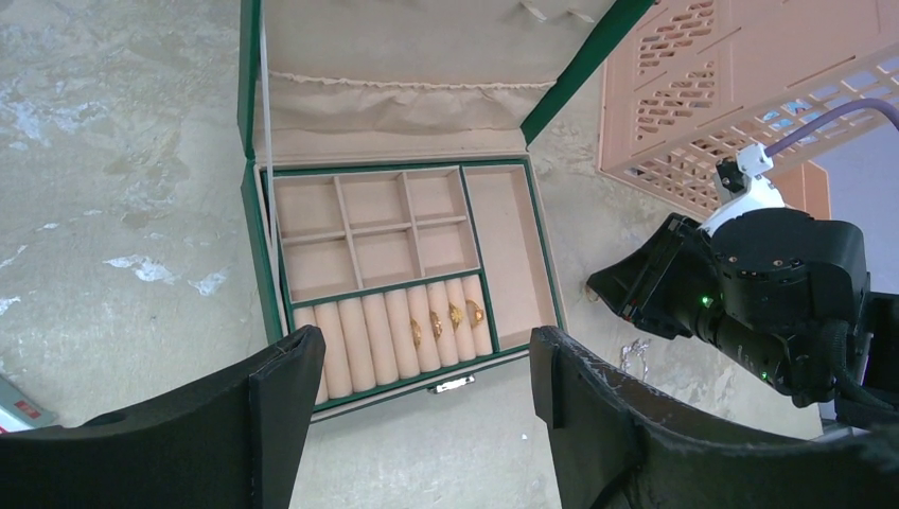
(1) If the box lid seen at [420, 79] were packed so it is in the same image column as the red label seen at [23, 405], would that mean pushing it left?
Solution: Yes
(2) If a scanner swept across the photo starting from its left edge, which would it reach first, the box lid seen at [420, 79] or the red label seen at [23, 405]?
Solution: The red label
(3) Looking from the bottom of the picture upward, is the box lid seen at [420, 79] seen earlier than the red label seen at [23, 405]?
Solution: No
